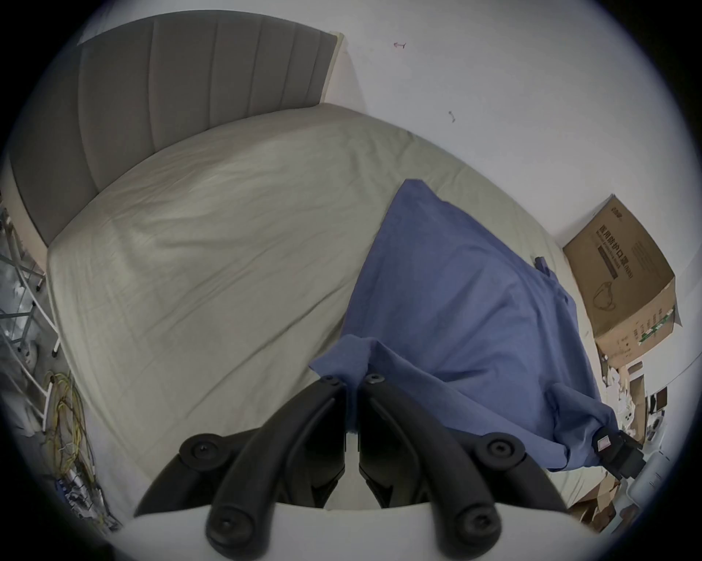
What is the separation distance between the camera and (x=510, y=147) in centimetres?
61.4

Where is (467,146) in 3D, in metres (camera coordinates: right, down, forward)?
(0.518, -0.604, 0.709)

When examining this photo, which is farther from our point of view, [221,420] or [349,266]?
[349,266]

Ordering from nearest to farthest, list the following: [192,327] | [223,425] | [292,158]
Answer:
[223,425] → [192,327] → [292,158]

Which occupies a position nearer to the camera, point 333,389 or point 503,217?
point 333,389

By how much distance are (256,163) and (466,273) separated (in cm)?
38.4

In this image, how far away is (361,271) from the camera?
23.3cm

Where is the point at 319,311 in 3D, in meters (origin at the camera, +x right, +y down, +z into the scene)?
(-0.030, 0.028, 0.195)

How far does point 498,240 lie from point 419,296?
0.305 metres

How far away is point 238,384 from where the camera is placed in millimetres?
141

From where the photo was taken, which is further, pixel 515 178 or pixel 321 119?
pixel 515 178

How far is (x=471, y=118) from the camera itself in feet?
1.988

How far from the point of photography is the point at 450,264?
0.280 meters

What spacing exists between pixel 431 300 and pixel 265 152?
15.00 inches

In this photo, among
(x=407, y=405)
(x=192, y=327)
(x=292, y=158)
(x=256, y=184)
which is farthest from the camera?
(x=292, y=158)

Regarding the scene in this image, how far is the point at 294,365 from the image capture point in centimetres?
16.3

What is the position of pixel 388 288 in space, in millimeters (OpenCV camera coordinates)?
(42, 8, 232)

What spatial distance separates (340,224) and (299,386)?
0.644 feet

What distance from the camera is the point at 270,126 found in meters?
0.416

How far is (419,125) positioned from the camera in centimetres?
72.5

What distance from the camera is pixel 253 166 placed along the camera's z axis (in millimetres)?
290

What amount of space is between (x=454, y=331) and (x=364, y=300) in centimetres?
11.3

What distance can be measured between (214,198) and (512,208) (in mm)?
940
